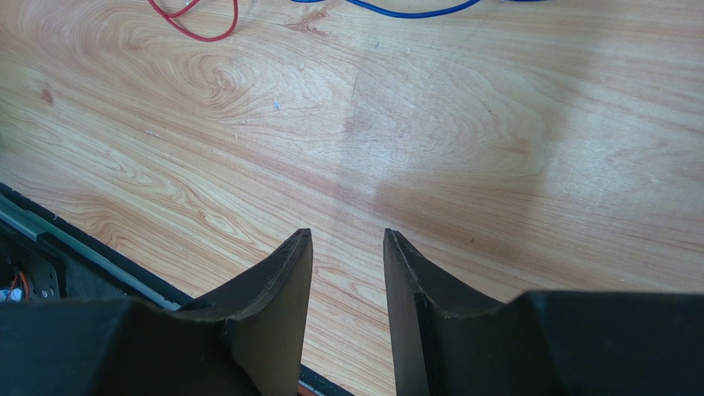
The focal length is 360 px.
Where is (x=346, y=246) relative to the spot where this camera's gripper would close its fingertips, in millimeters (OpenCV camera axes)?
(0, 10, 43)

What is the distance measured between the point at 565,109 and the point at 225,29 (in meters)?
0.17

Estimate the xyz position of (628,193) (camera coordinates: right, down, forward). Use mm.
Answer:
(103, -1, 129)

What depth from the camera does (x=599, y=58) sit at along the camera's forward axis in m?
0.12

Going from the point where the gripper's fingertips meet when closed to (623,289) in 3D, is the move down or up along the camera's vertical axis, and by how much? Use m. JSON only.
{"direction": "down", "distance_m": 0.019}

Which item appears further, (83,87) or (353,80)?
(83,87)

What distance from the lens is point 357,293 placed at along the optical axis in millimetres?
198

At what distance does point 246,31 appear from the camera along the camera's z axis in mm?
187

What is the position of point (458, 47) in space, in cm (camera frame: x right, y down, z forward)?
(4.5, -6.0, 14.2)

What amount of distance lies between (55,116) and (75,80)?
0.164 feet

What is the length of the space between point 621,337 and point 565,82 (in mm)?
125

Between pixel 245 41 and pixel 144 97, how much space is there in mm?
97

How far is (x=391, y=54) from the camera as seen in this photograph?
0.510 feet

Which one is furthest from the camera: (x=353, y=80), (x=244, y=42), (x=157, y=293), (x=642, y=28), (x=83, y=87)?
(x=157, y=293)

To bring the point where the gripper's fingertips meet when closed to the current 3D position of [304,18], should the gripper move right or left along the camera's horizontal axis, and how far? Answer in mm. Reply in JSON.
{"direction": "left", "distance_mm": 20}

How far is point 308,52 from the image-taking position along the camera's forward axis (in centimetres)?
17.4

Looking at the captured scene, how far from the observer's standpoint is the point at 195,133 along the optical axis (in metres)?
0.22

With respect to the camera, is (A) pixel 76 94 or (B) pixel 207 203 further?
(A) pixel 76 94

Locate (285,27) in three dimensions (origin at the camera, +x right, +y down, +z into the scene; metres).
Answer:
(-0.031, -0.084, 0.176)

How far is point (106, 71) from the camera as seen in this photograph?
0.25m

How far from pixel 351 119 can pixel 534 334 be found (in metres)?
0.15

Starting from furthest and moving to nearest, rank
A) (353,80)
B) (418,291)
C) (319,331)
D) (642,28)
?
(319,331) → (353,80) → (642,28) → (418,291)

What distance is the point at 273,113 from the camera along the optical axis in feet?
0.63

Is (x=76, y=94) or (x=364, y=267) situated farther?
(x=76, y=94)

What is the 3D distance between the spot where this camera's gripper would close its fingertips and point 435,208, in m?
0.04

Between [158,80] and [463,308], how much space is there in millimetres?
236

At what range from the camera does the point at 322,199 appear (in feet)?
0.63
